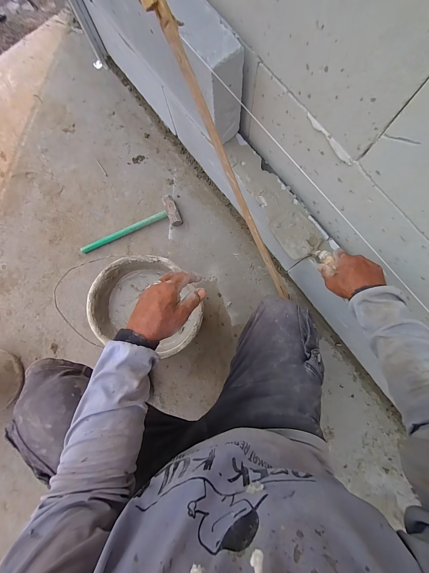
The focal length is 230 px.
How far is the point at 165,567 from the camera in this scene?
16.9cm

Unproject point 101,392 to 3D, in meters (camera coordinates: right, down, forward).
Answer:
(-0.139, 0.130, 0.288)

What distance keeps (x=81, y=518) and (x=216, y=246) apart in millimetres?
691

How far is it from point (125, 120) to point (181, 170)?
0.318 meters

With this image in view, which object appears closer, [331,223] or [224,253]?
[331,223]

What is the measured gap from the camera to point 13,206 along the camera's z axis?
0.867m

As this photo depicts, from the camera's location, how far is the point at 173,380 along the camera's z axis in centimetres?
75.0

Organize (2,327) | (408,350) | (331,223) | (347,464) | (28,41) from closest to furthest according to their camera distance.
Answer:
(408,350), (331,223), (347,464), (2,327), (28,41)

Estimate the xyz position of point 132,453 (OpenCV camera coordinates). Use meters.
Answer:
(-0.105, 0.214, 0.299)

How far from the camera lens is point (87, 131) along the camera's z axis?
2.895 feet

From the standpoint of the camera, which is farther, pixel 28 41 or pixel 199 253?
pixel 28 41

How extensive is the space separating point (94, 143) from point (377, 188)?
95.0 centimetres

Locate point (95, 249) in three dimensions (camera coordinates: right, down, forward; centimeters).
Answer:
(-41.4, -13.1, 80.9)

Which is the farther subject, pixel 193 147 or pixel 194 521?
pixel 193 147

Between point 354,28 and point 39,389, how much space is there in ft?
2.036

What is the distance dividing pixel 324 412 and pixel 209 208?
752 millimetres

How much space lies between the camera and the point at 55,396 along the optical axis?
0.315 m

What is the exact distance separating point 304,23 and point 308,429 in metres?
0.646

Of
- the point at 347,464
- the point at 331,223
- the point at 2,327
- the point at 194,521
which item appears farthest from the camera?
the point at 2,327

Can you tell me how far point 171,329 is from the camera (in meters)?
0.324

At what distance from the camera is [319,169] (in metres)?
0.486

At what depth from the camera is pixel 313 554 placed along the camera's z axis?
0.167 m

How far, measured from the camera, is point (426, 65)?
10.01 inches
